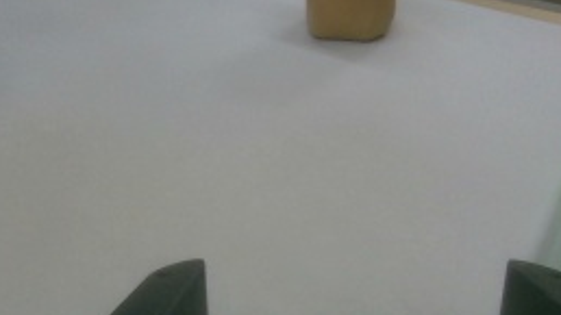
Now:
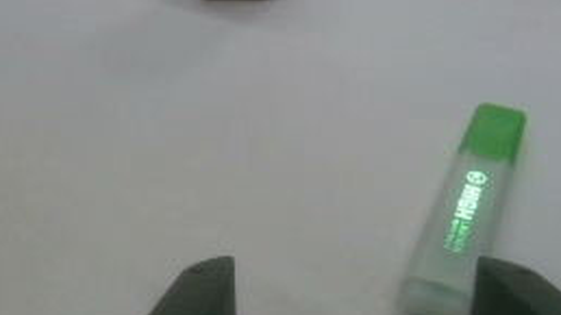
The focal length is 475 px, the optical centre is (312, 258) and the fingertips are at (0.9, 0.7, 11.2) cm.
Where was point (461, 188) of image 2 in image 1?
out of view
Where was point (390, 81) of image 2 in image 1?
[495, 120]
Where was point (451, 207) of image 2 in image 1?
out of view
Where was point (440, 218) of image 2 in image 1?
[555, 246]
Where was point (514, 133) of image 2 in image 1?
out of view
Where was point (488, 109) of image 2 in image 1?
out of view
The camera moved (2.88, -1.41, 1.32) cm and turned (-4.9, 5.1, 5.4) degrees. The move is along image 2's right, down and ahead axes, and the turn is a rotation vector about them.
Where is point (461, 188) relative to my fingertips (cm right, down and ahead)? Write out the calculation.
Same point in image 1: out of view, so can't triangulate
Estimated depth ≈ 18.7 cm
Right of the camera = (x - centre x) · depth / focal length = (461 - 312) · 18.7 / 475 = 5.9 cm
Down from the camera = (y - centre y) · depth / focal length = (188 - 258) · 18.7 / 475 = -2.8 cm
Offset = (right, down, depth) - fingertips = (5.9, -2.8, 18.7) - (0.9, 0.7, 11.2) = (5.0, -3.5, 7.5) cm
Between the fingers? no
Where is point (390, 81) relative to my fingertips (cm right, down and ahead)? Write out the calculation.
Same point in image 1: (495, 120)
Lens distortion: small
Without the rotation = (495, 120) rotated by (4.9, -5.1, -5.4) degrees = (437, 65)
Disparity in x = 437 - 390 = 47 px
Pixels from centre = 437 - 312 = 125 px
Depth = (focal length · move right - pixels from centre · move ahead) / disparity = (475 · 2.88 - 125 · 1.32) / 47 = (1368 - 165) / 47 = 1203 / 47 = 25.6 cm
Right of the camera = (x - centre x) · depth / focal length = (390 - 312) · 25.6 / 475 = 4.2 cm
Down from the camera = (y - centre y) · depth / focal length = (81 - 258) · 25.6 / 475 = -9.5 cm
Offset = (right, down, depth) - fingertips = (4.2, -9.5, 25.6) - (0.9, 0.7, 11.2) = (3.3, -10.2, 14.4) cm
Between the fingers? no
